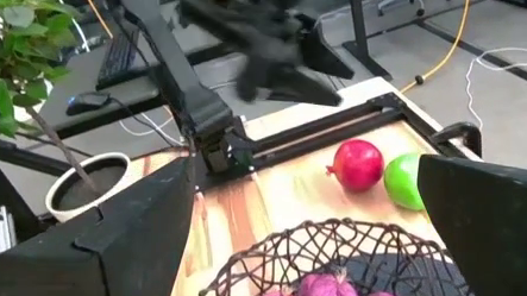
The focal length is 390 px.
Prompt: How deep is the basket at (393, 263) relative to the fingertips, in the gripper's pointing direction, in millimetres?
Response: 255 millimetres

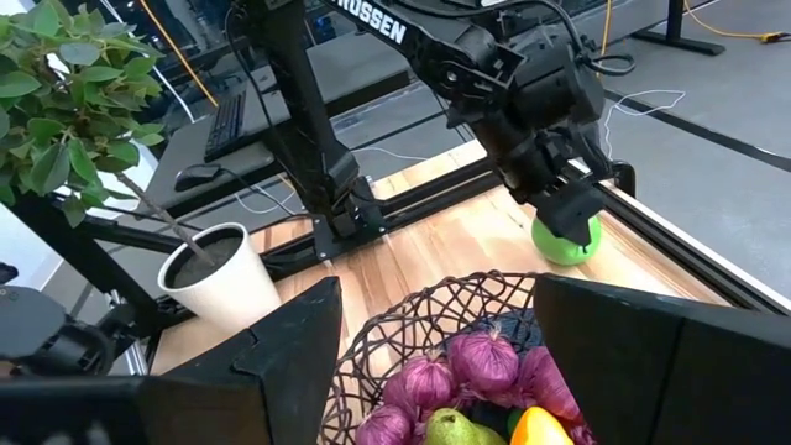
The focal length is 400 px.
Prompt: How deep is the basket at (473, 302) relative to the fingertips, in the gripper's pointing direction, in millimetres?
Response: 293 millimetres

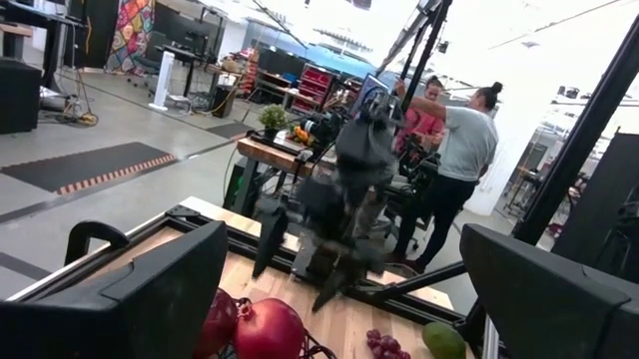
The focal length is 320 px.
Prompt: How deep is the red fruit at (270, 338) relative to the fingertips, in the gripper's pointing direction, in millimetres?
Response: 166 millimetres

